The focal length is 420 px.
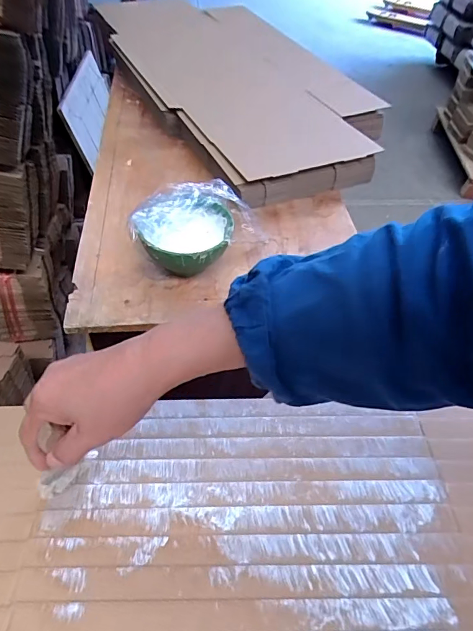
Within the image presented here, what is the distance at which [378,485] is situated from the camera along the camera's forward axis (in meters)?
0.435

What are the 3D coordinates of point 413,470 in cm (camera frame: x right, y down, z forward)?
(19.1, 16.8, 45.1)

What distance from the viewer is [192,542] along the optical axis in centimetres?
38.1

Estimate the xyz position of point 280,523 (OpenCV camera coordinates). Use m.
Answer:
(0.042, 0.202, 0.399)

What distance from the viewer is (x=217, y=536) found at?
0.386m

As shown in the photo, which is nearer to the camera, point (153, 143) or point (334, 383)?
point (334, 383)

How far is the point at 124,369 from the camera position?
28.0 cm

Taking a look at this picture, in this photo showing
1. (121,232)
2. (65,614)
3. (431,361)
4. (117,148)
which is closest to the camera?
(431,361)

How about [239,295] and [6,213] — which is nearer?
[239,295]

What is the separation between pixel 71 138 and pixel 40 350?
0.746m

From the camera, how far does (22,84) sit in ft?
2.657

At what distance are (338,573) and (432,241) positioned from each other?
0.990 feet

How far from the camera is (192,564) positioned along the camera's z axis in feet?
1.206

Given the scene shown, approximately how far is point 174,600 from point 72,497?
13.7cm

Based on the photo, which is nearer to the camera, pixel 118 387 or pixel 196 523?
pixel 118 387

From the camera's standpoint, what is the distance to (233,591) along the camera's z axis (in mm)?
355

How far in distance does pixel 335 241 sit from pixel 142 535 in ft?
1.697

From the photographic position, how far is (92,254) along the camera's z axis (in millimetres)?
626

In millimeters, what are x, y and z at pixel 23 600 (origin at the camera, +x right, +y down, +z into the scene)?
(-180, 241, 340)

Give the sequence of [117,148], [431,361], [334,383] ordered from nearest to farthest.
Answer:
1. [431,361]
2. [334,383]
3. [117,148]

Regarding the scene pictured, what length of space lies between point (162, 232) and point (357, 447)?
1.188 ft

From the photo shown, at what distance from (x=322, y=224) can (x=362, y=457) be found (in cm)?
40.2

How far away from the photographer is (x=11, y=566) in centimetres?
35.7
